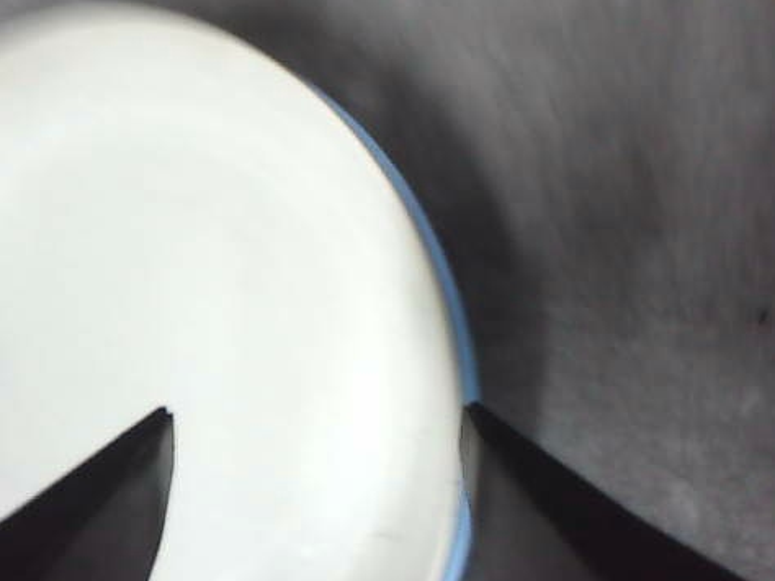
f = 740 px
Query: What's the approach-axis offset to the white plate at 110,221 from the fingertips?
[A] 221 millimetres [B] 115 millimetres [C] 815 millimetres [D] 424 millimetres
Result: [B]
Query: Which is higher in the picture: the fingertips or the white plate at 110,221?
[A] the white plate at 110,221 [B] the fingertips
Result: [A]
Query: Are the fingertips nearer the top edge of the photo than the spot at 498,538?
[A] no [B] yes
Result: [B]
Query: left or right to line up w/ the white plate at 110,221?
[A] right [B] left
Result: [B]
